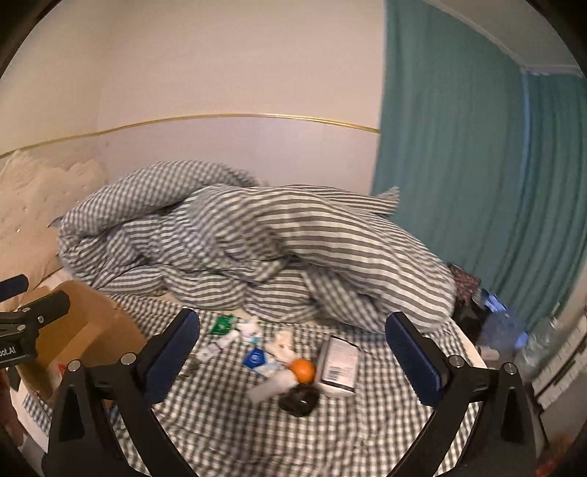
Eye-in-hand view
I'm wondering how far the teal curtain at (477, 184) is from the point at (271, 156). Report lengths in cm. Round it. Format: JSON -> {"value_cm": 159}
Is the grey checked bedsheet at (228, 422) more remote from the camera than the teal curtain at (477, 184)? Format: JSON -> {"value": false}
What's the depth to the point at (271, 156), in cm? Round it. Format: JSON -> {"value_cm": 126}
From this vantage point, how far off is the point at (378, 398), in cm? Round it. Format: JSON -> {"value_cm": 36}
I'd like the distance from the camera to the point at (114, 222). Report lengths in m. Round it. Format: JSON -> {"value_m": 0.48}
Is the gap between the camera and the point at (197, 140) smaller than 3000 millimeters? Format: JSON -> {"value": true}
